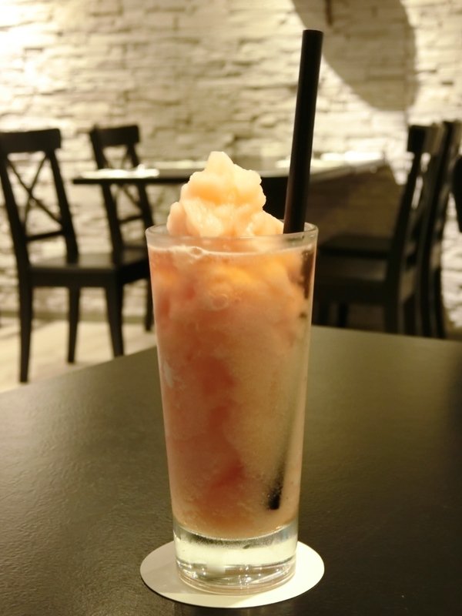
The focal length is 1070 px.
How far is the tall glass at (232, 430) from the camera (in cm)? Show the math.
Opposite edges: (232, 239), (232, 591)
Real span ~ 17.3 cm
Span in pixels = 591 - 239 = 352 px
Distance from the camera = focal length * real span / span in pixels = 1070 * 17.3 / 352 = 52.6 cm
